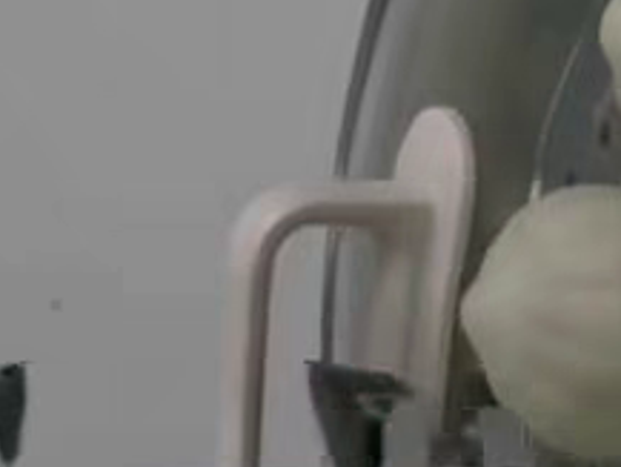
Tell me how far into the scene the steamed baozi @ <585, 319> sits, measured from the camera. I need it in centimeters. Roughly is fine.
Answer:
27
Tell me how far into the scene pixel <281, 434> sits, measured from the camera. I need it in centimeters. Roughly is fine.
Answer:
54
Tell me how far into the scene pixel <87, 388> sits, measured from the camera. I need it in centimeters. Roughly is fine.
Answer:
51
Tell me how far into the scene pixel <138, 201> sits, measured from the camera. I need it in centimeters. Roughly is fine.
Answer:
50
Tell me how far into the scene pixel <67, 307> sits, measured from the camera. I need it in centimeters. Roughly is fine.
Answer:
50
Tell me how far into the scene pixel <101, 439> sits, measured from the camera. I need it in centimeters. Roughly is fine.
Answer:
51
